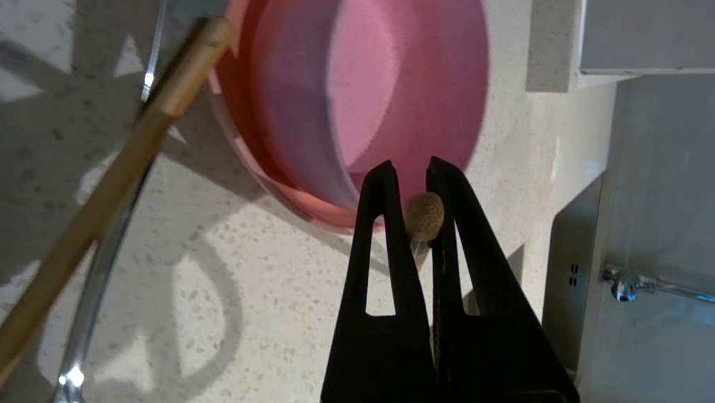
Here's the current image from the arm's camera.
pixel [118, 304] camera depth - 15.4 cm.
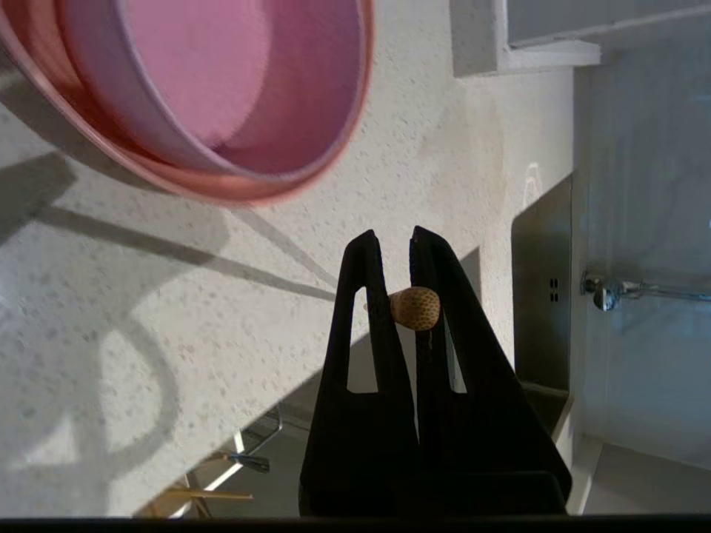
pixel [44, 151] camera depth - 16.4 cm.
